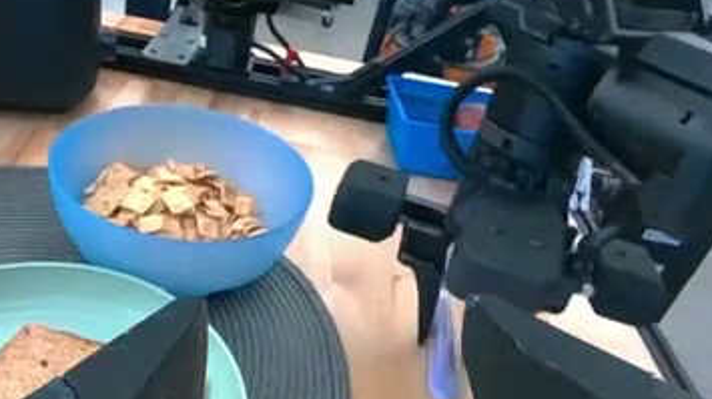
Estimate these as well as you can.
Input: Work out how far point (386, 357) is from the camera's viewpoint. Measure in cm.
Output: 40.9 centimeters
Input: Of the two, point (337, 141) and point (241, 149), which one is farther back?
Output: point (337, 141)
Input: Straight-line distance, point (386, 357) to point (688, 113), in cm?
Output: 22.0 centimeters
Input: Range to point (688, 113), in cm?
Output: 27.6 centimeters
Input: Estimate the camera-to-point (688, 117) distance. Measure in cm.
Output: 27.6 centimeters
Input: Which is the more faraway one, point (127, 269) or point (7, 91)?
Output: point (7, 91)
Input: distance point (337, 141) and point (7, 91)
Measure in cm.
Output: 31.2 centimeters
